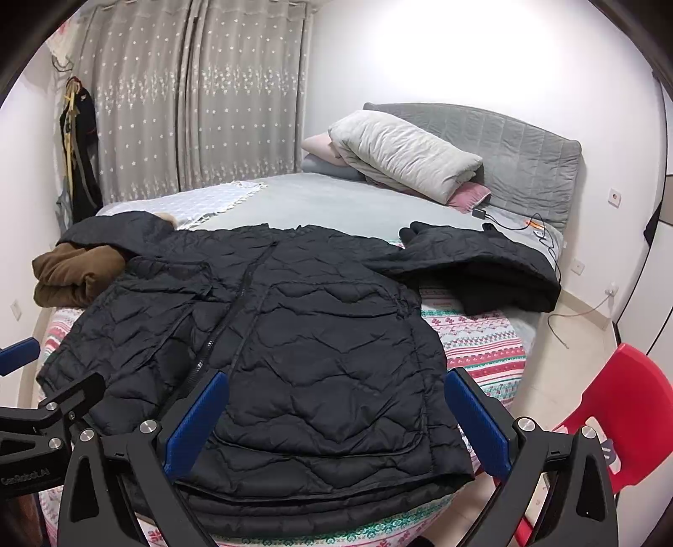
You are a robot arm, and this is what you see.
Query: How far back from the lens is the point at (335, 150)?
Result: 1.63 m.
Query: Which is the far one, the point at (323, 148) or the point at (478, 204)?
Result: The point at (323, 148).
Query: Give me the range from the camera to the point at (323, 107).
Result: 2.44 m.
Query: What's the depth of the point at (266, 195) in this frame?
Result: 1.13 m.
